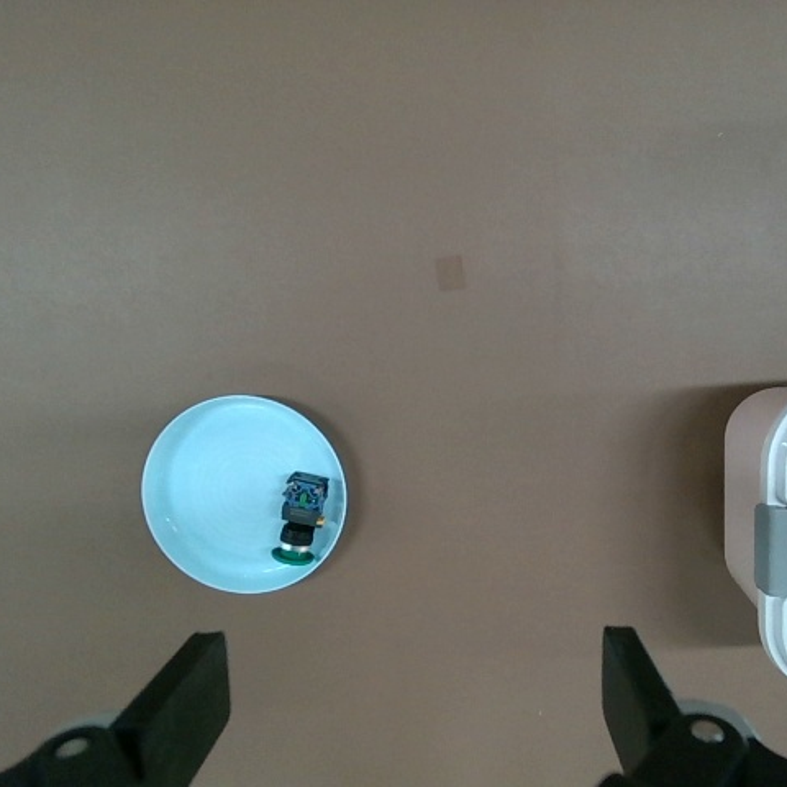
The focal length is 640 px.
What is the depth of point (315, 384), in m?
0.575
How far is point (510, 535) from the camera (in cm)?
59.4
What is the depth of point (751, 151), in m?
0.551
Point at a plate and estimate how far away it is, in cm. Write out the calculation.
Pixel: (218, 466)
Endpoints: (141, 494), (346, 494)
Size in the image = 346 - 141 = 205 px
Physical size: about 18.4 cm
Distance = focal length * physical size / size in the image = 640 * 18.4 / 205 = 57.4 cm
